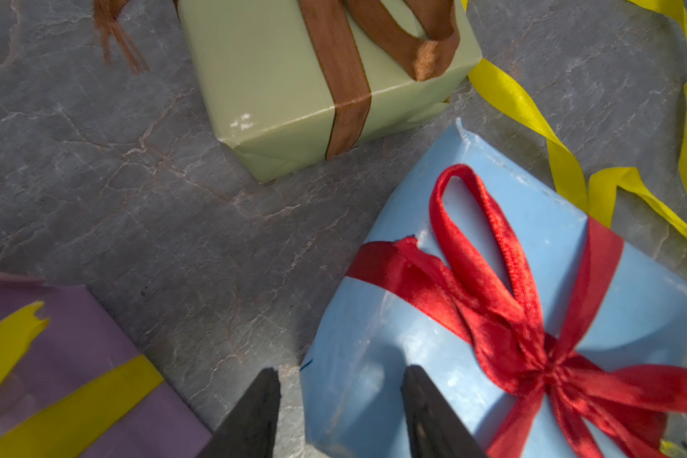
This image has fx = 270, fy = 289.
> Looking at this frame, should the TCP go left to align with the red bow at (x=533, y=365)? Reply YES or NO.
NO.
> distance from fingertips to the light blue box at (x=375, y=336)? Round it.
2 cm.
